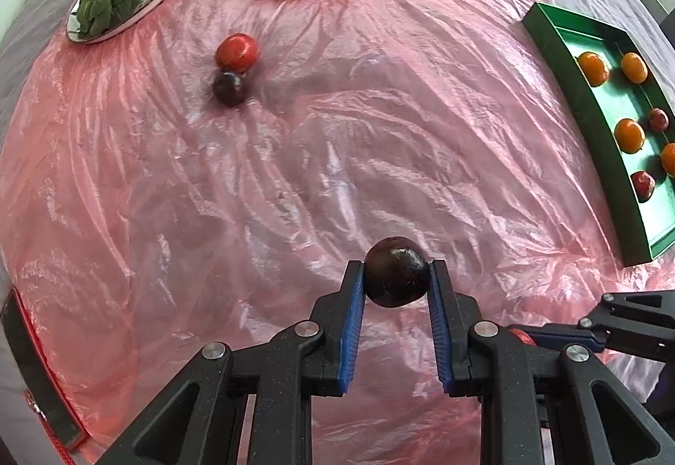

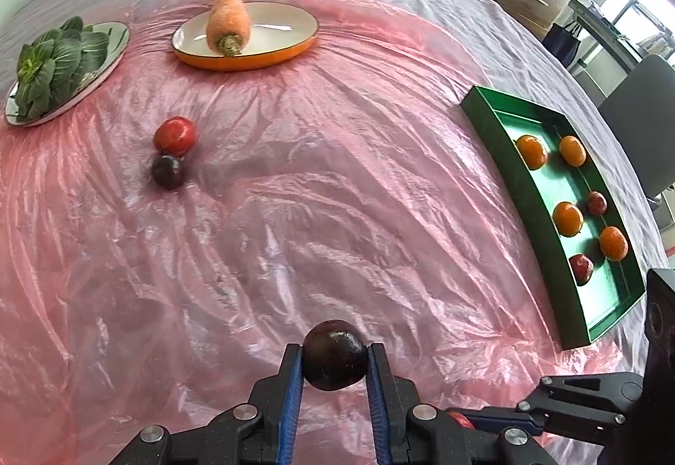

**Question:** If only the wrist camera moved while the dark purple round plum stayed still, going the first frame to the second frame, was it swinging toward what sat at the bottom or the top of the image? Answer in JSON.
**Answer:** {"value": "the top"}

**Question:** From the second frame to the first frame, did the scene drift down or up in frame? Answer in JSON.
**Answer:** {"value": "up"}

